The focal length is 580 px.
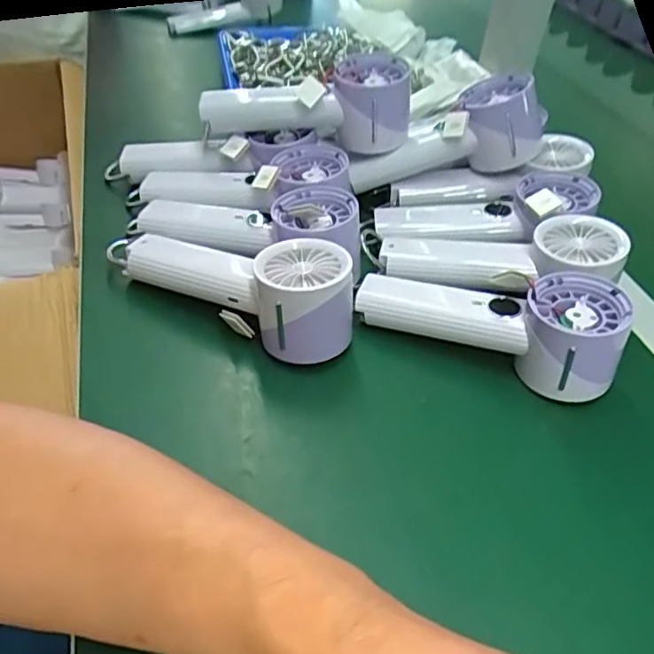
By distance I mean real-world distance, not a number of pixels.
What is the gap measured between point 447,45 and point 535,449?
0.525 m

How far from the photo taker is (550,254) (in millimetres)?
404

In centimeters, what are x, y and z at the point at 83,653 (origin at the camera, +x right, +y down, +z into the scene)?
(-10.2, 13.7, 24.6)

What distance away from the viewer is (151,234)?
444 millimetres

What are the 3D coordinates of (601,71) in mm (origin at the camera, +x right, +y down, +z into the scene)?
(473, -441, 1007)

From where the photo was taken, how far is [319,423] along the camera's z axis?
1.179 feet

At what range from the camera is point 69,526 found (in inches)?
9.23

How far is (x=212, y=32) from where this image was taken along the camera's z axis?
0.783 m

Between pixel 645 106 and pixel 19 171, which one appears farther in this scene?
pixel 645 106

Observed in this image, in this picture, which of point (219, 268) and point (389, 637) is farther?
point (219, 268)

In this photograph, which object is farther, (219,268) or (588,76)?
(588,76)

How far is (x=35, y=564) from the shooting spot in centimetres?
23.2

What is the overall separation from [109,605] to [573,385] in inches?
11.42

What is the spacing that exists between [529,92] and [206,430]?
1.178 feet

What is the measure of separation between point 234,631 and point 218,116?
398 mm

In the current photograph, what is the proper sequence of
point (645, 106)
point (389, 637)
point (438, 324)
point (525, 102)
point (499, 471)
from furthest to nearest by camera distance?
point (645, 106) > point (525, 102) > point (438, 324) > point (499, 471) > point (389, 637)

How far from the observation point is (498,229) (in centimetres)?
46.7

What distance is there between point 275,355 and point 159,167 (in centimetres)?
22.0

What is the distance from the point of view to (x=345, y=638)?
0.654ft

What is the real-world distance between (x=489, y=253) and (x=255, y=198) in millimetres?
185

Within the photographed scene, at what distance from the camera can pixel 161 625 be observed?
22.0cm

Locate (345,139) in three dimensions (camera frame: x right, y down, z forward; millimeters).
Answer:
(16, -163, 507)

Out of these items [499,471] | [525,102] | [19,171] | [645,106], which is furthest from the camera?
[645,106]
